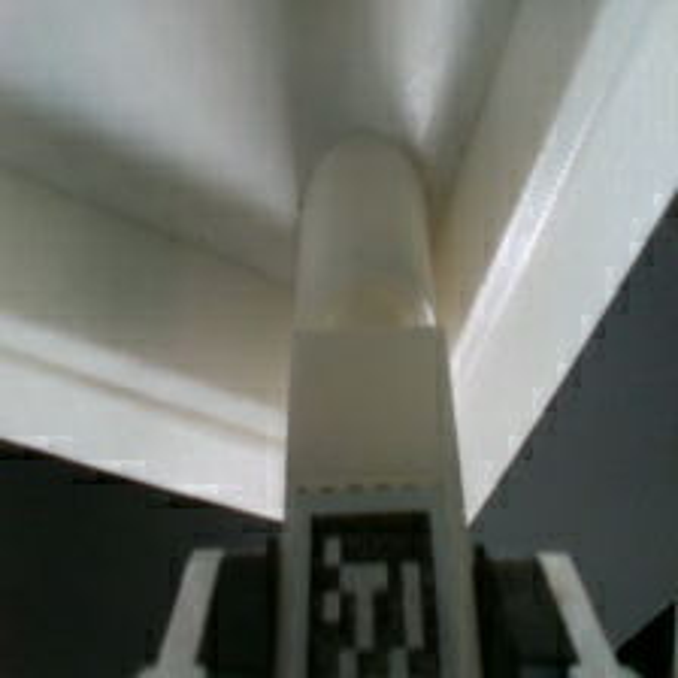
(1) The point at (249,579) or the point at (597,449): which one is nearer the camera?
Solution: Pretty sure it's the point at (249,579).
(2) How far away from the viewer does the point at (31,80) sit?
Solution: About 0.107 meters from the camera.
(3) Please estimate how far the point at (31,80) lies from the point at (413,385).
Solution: 0.094 meters or so.
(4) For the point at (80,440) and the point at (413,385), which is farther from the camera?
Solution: It's the point at (80,440).
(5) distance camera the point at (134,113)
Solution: Its depth is about 0.110 meters.
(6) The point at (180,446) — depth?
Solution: I'd estimate 0.119 meters.
